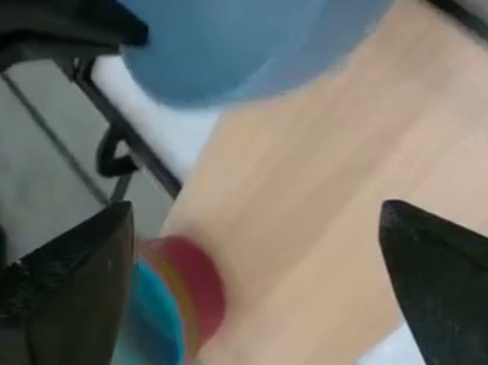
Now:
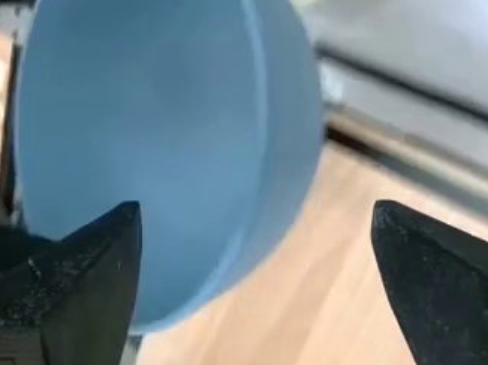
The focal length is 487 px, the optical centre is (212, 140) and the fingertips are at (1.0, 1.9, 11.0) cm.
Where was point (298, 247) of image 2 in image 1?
[351, 108]
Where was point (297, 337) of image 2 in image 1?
[336, 200]
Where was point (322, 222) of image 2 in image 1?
[384, 88]
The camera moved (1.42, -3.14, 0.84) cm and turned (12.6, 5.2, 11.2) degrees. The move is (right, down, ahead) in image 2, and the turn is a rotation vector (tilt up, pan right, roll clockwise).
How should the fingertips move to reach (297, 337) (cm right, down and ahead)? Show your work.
Match in image 1: (336, 200)
Lens distortion: small
Corrected for the turn = (336, 200) rotated by (-12.6, -5.2, -11.2) degrees = (315, 288)
Disparity in y = 288 − 337 = -49 px
Pixels from centre = 288 − 140 = 148 px
Depth = (focal length × move down − pixels from centre × move ahead) / disparity = (487 × (-3.14) − 148 × 0.84) / (-49) = (-1529.18 − 124.32) / (-49) = -1653.5 / (-49) = 33.7 cm
Right of the camera ≈ 5.9 cm
Down from the camera ≈ 13.8 cm
Offset = (right, down, depth) − fingertips = (5.9, 13.8, 33.7) − (1.0, 1.9, 11.0) = (4.9, 11.9, 22.7) cm
Between the fingers? no
